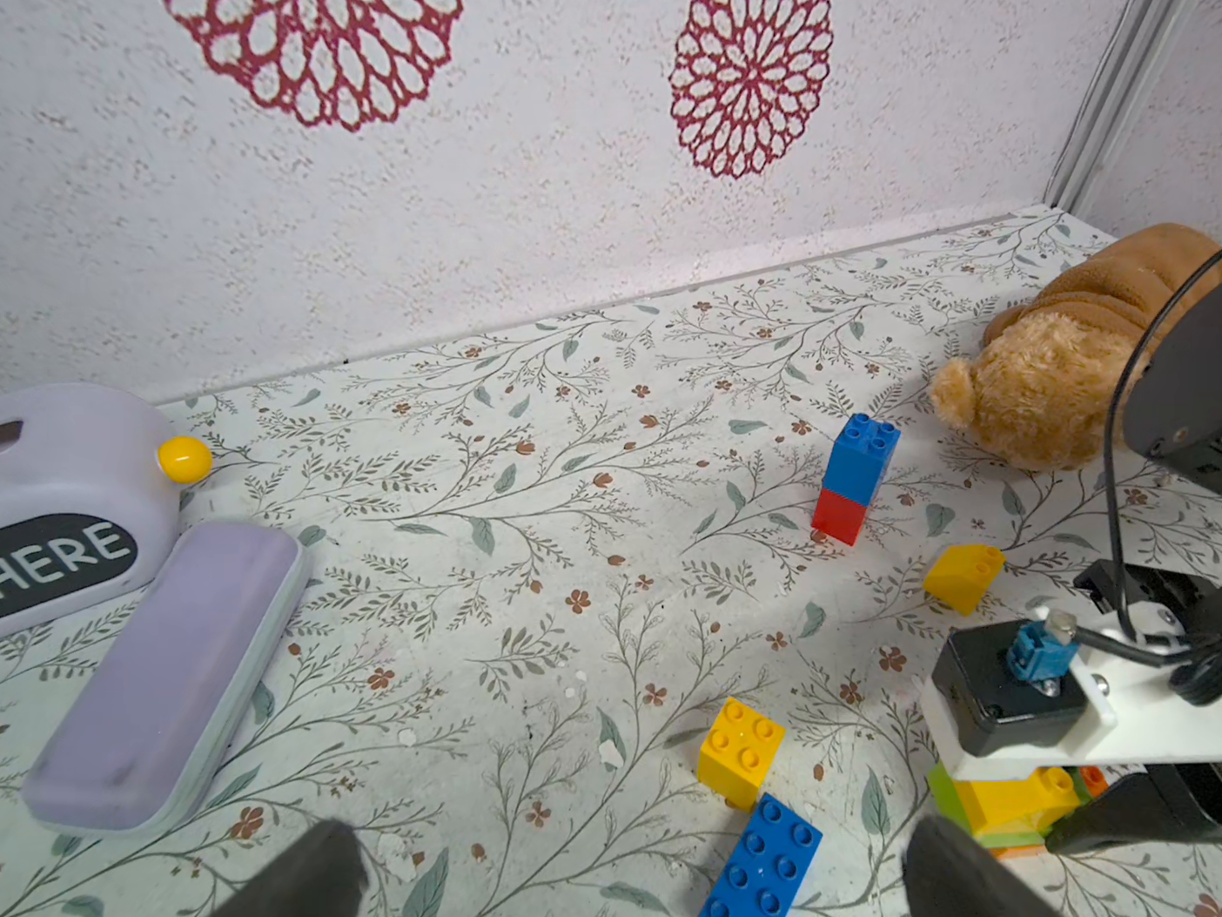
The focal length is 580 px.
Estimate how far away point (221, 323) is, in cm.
52.0
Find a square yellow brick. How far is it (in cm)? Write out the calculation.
Location: (742, 742)
Edge pixels: (719, 794), (757, 714)
Size in the image = sqrt((757 - 719)^2 + (794 - 714)^2) = 89 px
Physical size ≈ 4.3 cm
Depth = focal length * physical size / size in the image = 580 * 4.3 / 89 = 28.0 cm
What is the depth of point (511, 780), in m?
0.31
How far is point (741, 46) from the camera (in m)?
0.53
